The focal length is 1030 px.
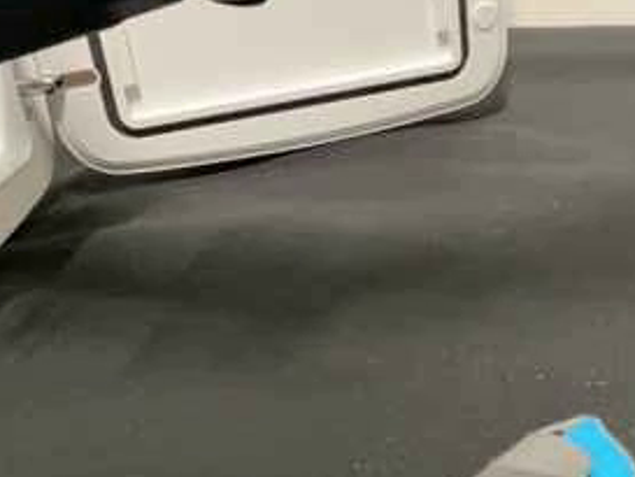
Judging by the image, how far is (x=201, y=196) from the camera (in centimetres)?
57.5

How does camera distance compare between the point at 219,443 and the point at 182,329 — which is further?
the point at 182,329

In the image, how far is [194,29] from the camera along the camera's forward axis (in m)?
0.589

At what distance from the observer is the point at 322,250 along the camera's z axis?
492 mm

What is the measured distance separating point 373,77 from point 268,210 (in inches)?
4.94

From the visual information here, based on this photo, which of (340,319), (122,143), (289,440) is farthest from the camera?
(122,143)

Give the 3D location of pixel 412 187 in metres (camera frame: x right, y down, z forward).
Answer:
(0.051, -0.027, 0.553)

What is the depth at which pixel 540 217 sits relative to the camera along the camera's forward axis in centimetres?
49.5

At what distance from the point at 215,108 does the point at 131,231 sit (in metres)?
0.099

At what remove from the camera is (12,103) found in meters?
0.568

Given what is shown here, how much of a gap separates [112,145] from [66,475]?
272 millimetres

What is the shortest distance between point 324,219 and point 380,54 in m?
0.144

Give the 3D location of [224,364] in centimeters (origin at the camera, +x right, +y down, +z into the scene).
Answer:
(-3.6, 4.9, 40.4)

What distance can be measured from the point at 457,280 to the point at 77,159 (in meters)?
0.240

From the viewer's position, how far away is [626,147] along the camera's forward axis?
57.0 centimetres

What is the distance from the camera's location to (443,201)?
53.1 cm

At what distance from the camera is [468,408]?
352 mm

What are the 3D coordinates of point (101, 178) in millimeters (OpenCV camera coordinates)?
(-122, -33, 620)

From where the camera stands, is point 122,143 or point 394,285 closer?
point 394,285

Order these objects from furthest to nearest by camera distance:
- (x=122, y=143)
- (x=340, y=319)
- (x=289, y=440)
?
(x=122, y=143)
(x=340, y=319)
(x=289, y=440)

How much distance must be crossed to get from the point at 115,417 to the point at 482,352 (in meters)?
0.136

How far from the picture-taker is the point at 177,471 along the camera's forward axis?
343 millimetres
